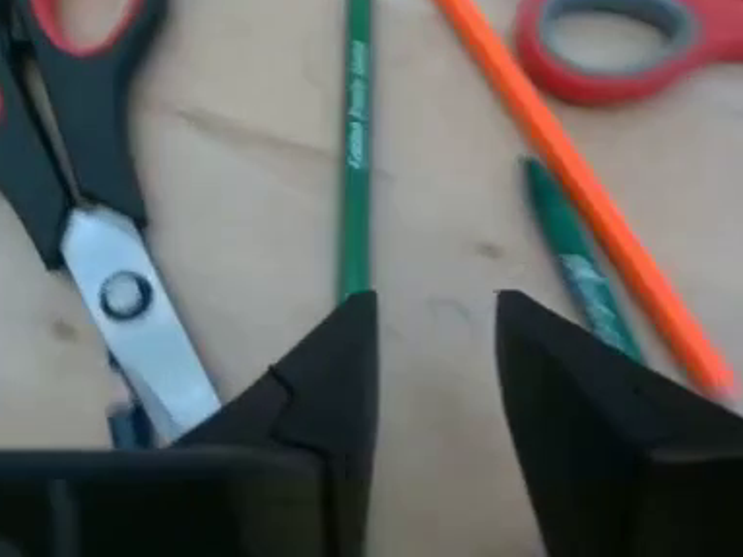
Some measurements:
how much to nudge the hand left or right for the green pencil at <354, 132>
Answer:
Left: 1.7 centimetres.
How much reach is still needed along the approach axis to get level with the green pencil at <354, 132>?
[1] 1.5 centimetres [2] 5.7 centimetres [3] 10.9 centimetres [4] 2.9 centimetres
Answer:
2
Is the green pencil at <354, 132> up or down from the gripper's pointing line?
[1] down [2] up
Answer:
2
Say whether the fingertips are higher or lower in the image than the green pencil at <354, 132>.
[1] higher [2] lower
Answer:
2
